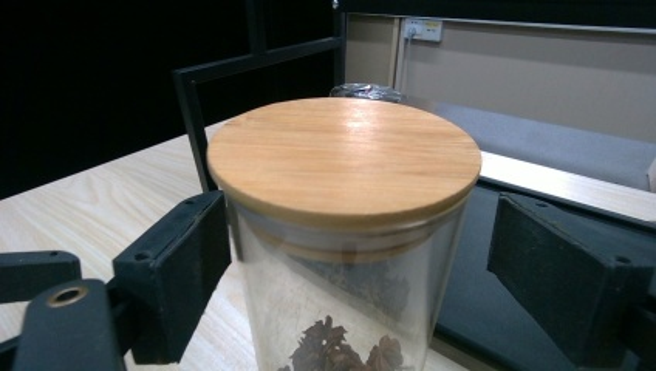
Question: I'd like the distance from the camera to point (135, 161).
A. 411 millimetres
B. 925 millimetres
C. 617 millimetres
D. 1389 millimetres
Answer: A.

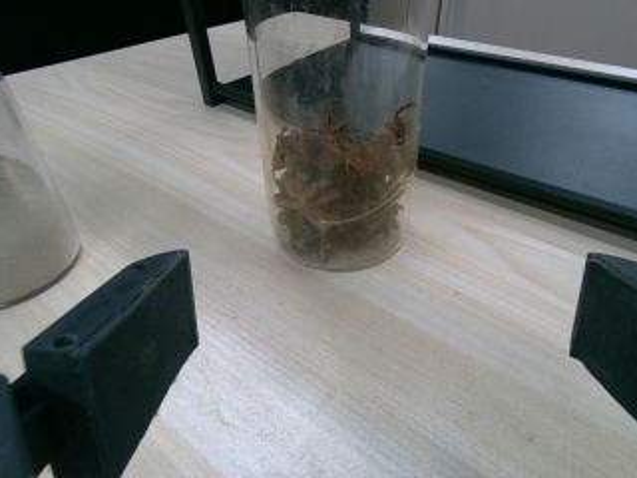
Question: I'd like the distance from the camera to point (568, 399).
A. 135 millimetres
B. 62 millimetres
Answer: A.

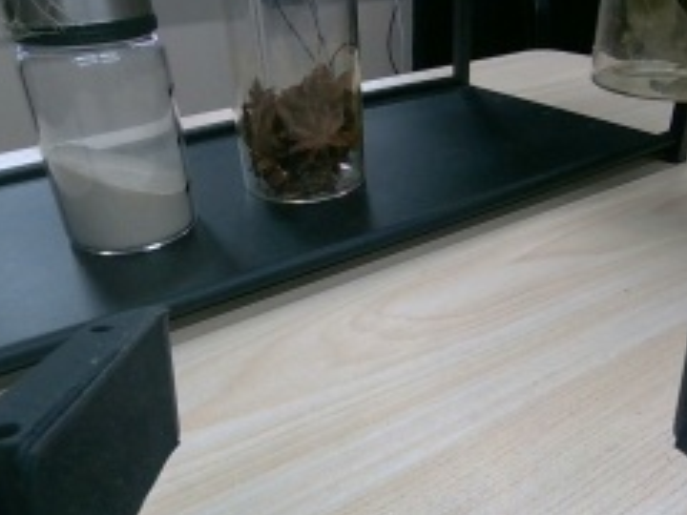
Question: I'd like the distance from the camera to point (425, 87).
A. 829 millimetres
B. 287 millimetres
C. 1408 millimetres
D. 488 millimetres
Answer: D.

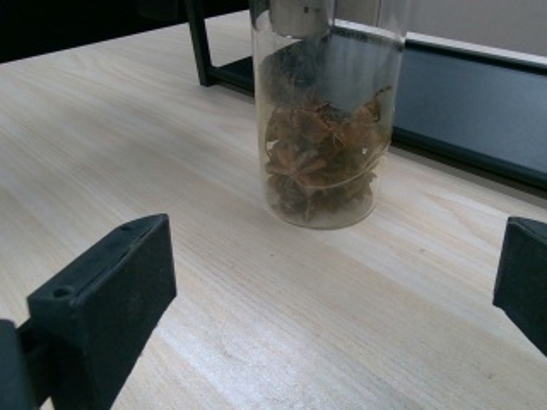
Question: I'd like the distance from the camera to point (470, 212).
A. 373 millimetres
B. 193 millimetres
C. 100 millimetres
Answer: B.

